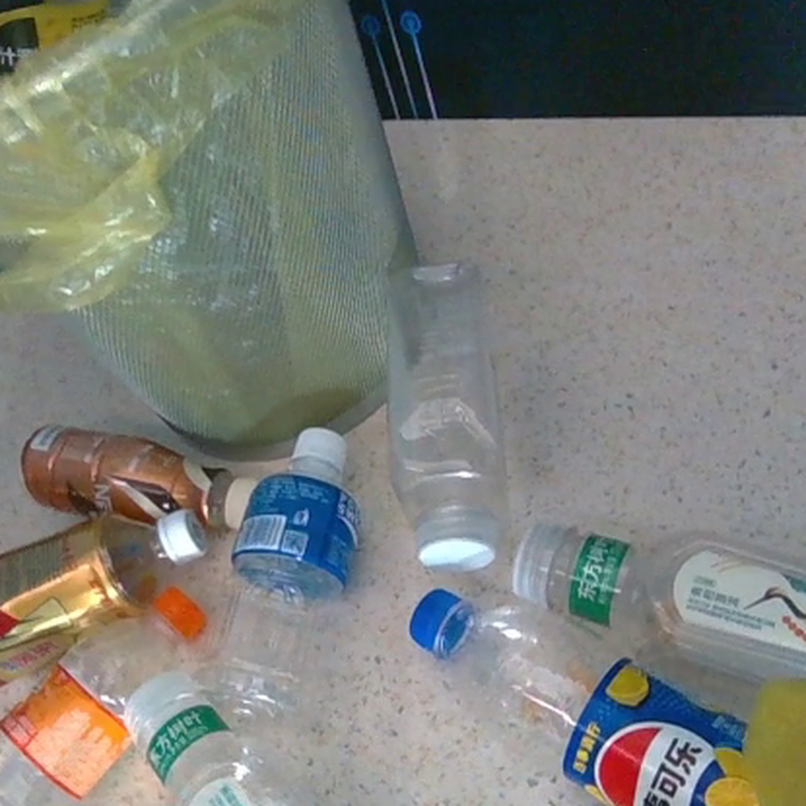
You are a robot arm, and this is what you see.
- If a card slides sideways across the lens and the blue-labelled bottle at pixel (653, 754) is still visible after the blue cap at pixel (441, 618) is hidden, which side did the card come from, right or left? Format: JSON
- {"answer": "left"}
- Suppose the image is mirrored so that its top and bottom trade places. Is the blue-labelled bottle at pixel (653, 754) then on the right or left side? Format: JSON
- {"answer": "right"}
